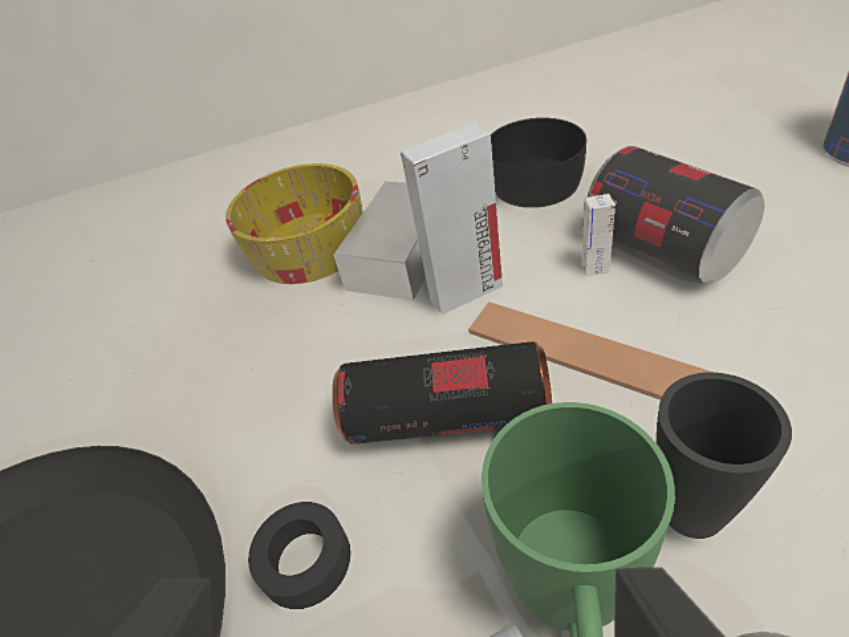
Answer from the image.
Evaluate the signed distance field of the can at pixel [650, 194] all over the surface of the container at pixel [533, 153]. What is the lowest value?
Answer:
1.9 inches
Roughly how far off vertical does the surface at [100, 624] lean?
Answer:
90 degrees
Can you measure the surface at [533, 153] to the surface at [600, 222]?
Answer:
7.7 inches
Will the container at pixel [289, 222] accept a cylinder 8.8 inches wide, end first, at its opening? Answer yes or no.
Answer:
no
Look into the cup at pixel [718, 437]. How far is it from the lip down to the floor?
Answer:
3.2 inches
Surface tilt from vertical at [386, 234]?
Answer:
90 degrees
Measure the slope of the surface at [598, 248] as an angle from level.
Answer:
90 degrees
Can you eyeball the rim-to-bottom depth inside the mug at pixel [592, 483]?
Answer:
3.5 inches
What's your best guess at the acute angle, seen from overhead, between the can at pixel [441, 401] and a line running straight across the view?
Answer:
1 degree
